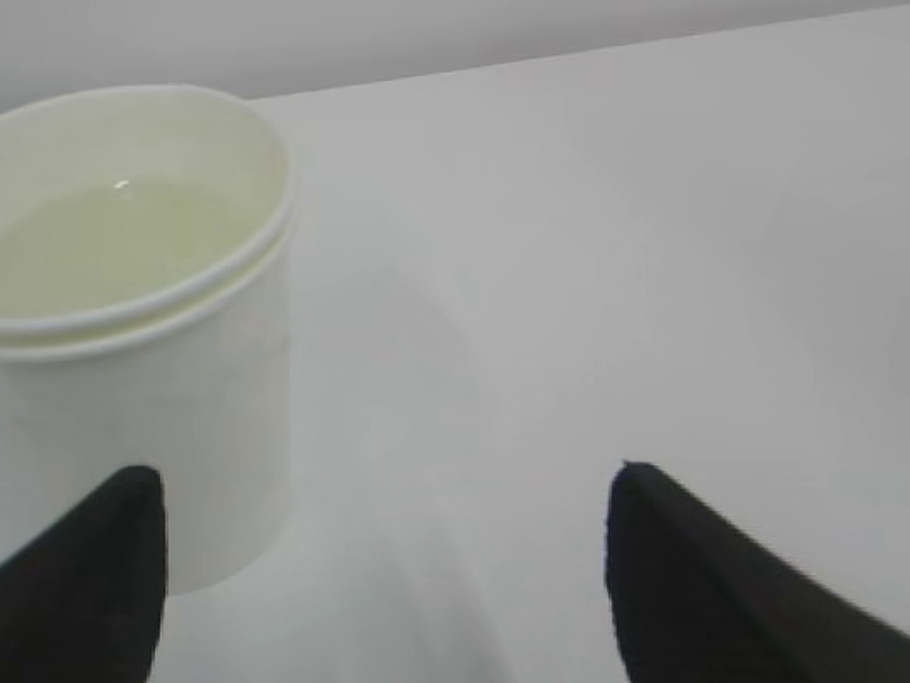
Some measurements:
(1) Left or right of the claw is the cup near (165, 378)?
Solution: left
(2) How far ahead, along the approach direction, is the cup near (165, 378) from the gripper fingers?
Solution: 1.7 centimeters
